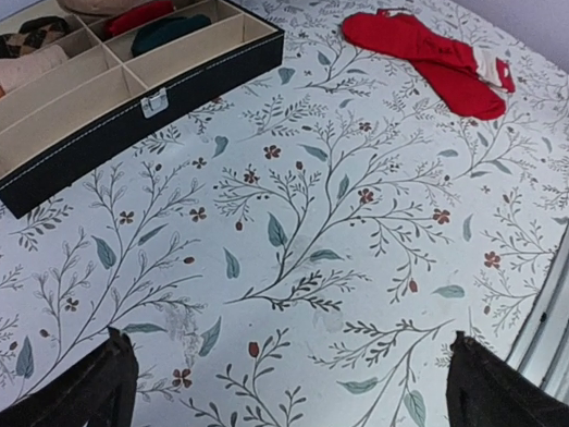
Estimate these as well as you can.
Input: On which side, left or right, of the fingers is the box at x=59, y=125?
Output: Left.
Input: how far is the box at x=59, y=125 in front of gripper along the direction its pointing
Measure in cm.
Output: About 25.1 cm.
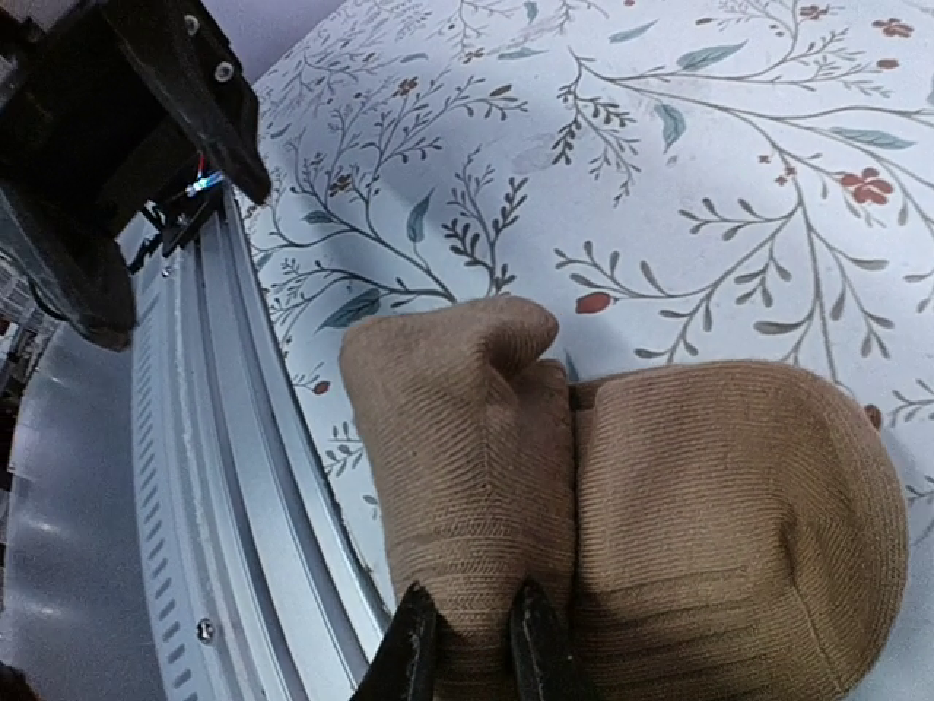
Input: how far is the tan ribbed knit sock roll at x=461, y=409 in front of gripper along the direction its pointing
Measure in cm.
Output: About 1.6 cm.
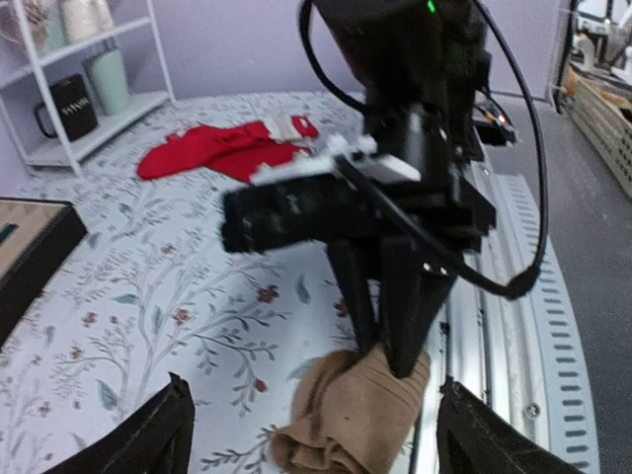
Input: how far is the tan ribbed knit sock roll at x=354, y=414 in front of gripper along the direction its pointing
Measure in cm.
Output: About 2.6 cm.
